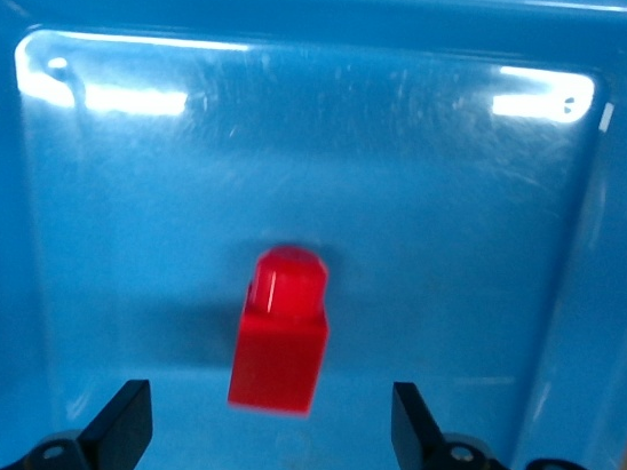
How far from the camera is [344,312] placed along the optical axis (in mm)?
185

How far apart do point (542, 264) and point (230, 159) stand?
0.434ft

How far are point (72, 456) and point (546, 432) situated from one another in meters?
0.193

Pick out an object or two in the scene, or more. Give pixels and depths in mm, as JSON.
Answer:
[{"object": "small red block", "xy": [280, 329], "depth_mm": 151}]

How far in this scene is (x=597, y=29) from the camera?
0.136m

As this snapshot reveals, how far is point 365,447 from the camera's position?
8.09 inches

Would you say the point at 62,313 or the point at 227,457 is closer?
the point at 62,313

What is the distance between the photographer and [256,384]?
0.512ft

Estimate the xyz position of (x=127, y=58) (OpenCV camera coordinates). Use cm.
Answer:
(-6.4, -6.0, 15.0)

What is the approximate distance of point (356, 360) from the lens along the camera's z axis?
0.192m

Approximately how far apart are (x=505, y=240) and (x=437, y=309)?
39 millimetres

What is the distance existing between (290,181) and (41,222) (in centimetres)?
9.6

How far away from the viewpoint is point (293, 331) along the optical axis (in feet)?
0.495

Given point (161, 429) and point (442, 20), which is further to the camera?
point (161, 429)

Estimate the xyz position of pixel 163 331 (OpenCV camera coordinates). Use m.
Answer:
(-0.063, 0.040, 0.181)

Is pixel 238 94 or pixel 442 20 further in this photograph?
pixel 238 94

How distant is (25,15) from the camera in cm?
13.9

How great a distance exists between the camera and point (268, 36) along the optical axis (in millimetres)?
149
